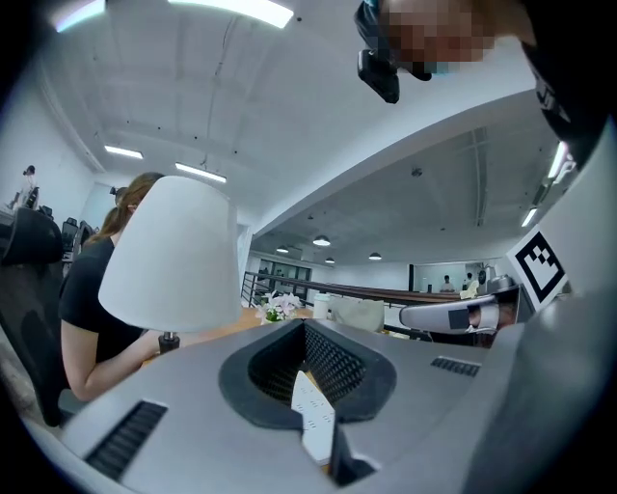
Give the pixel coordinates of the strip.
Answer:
(313, 421)

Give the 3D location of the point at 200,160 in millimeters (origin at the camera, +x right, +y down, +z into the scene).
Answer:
(-2840, -2345, 3072)

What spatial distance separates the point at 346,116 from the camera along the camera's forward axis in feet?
5.446

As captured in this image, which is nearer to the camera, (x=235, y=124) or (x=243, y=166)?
(x=235, y=124)

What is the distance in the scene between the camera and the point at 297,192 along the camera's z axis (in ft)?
7.766

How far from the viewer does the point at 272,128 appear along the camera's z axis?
7.747 feet

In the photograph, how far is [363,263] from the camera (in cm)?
574.3

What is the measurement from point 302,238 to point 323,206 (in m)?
2.421

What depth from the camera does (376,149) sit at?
1.101 metres

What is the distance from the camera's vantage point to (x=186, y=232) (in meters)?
0.132

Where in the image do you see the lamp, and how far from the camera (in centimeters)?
(174,256), 11.7 centimeters

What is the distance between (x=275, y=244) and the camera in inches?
239.74

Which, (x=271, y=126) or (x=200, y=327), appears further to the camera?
(x=271, y=126)

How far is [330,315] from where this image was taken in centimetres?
89.0

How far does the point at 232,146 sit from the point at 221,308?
12.880 ft

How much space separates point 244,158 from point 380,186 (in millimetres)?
3277

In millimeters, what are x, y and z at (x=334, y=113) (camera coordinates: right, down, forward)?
(468, -2196, 1858)

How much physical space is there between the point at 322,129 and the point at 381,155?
5.541ft
